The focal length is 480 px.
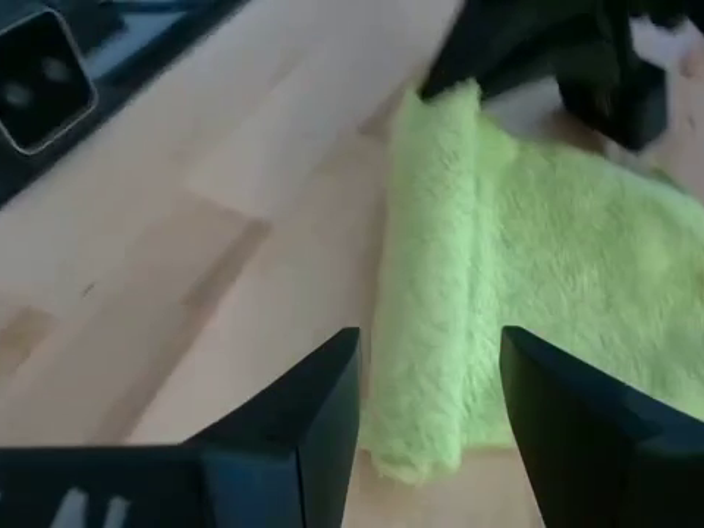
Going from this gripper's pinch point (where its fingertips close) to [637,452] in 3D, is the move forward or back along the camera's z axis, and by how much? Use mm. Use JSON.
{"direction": "back", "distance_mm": 54}

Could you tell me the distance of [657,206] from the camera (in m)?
0.21

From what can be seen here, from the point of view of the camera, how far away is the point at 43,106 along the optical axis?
0.630ft

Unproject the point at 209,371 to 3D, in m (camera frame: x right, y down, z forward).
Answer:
(-0.048, 0.036, 0.164)

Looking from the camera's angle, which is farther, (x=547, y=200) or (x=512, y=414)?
(x=547, y=200)

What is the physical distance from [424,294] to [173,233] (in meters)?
0.10

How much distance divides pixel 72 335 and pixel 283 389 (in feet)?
0.41

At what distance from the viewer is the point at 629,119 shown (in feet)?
0.72

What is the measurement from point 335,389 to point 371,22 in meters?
0.28

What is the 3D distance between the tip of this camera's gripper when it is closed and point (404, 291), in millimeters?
48

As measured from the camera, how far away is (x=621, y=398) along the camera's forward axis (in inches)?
2.64

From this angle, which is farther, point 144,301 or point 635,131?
point 635,131

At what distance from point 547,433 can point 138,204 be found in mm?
180

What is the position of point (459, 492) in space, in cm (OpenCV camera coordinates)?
(3.5, 7.3, 14.9)

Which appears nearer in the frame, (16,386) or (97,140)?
(16,386)

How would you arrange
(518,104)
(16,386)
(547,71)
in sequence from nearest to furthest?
(16,386) → (547,71) → (518,104)

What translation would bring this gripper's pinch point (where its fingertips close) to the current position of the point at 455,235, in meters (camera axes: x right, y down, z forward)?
(0.017, -0.029, 0.053)

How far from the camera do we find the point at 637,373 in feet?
0.58

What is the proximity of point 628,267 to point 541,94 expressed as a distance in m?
0.12

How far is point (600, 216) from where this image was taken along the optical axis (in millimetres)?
212

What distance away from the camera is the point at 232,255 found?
191 millimetres

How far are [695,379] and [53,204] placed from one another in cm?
26.5

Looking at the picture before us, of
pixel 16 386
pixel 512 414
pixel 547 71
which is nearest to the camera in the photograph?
pixel 512 414

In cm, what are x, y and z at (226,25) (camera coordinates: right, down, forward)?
(-7.2, -13.8, 28.1)

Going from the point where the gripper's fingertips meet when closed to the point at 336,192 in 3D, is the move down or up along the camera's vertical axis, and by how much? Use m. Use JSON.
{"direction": "up", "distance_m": 0.051}

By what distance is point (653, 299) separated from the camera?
0.20 meters

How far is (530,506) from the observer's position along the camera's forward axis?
0.15 meters
